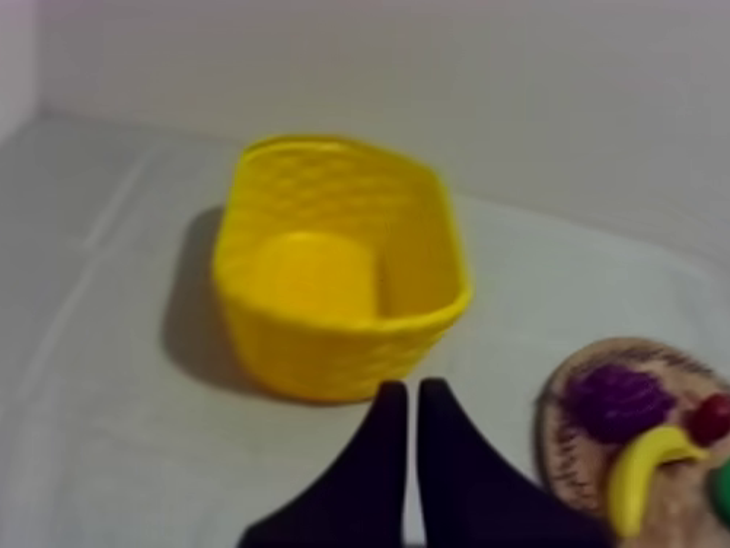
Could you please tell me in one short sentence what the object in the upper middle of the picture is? It is an empty yellow basket.
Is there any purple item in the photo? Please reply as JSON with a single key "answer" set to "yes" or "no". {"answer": "yes"}
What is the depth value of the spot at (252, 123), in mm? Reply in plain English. The spot at (252, 123) sits 680 millimetres from the camera.
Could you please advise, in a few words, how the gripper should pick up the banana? Grasp gently across its middle.
